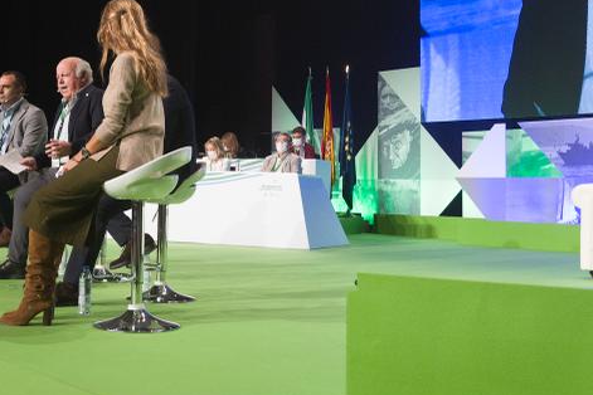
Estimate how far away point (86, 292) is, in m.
3.422
